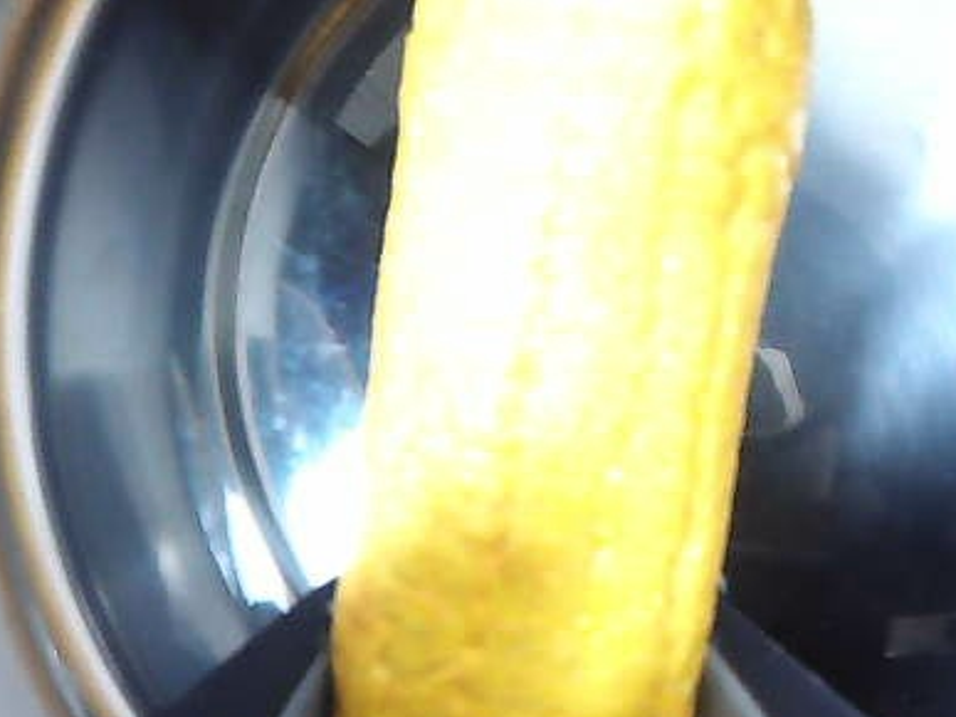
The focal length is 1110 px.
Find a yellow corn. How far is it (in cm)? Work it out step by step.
Location: (576, 292)
Opposite edges: (373, 336), (748, 383)
Size in pixels = sqrt((748 - 373)^2 + (383 - 336)^2) = 378 px
Actual size ≈ 3.5 cm
Depth = focal length * actual size / size in pixels = 1110 * 3.5 / 378 = 10.3 cm
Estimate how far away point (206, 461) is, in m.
0.168
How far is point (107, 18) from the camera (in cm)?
15.6
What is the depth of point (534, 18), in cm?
9.8
